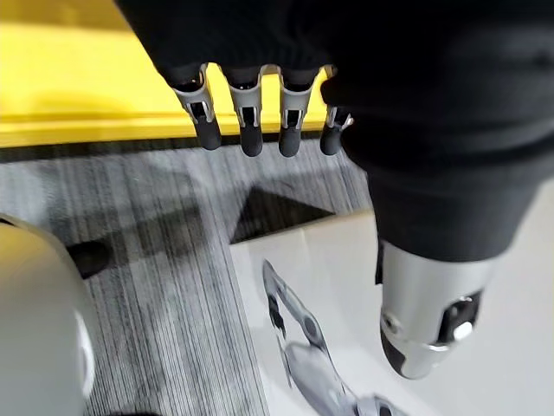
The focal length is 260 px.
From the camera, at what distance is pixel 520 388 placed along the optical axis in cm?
15.8

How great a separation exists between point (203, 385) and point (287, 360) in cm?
22.4

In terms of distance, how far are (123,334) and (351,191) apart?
2.202 ft

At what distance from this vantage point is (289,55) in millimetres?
70

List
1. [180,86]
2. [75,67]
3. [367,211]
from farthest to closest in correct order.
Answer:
[75,67] > [367,211] > [180,86]

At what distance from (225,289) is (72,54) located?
472 mm

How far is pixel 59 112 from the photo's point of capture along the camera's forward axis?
0.325 m

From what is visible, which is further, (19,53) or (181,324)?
(181,324)

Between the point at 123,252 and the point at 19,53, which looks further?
the point at 123,252

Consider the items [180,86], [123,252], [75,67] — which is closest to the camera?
[180,86]

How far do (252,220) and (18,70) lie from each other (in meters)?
0.454

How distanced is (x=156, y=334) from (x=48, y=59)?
0.467 metres

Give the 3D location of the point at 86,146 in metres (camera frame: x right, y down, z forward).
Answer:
(-0.391, -0.135, 0.513)

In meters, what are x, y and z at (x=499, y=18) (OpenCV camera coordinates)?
(0.033, -0.030, 0.039)

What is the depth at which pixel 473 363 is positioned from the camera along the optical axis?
0.180 m

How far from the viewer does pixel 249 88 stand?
12.9 centimetres

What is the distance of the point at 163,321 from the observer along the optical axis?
51.4cm

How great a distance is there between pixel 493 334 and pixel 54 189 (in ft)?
2.127

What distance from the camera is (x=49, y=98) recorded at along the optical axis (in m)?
0.321

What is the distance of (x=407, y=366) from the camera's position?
0.382ft

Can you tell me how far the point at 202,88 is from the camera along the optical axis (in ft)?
0.389

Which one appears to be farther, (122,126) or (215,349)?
(215,349)

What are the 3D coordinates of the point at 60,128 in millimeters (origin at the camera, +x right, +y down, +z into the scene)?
(-283, -108, 327)
